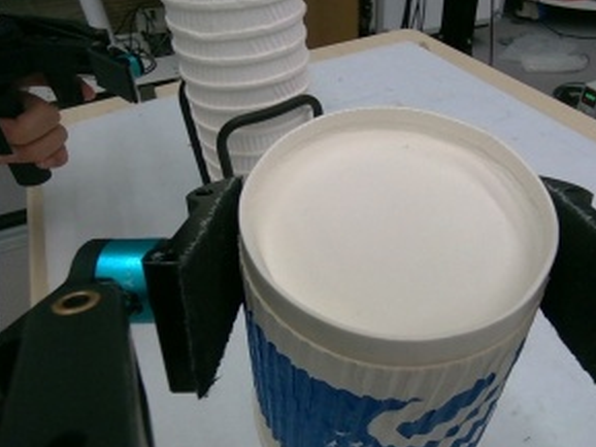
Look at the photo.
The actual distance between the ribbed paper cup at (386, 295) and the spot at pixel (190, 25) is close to 21.0 centimetres.
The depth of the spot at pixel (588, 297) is 7.8 centimetres.
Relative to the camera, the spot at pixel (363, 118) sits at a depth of 10.0 centimetres.
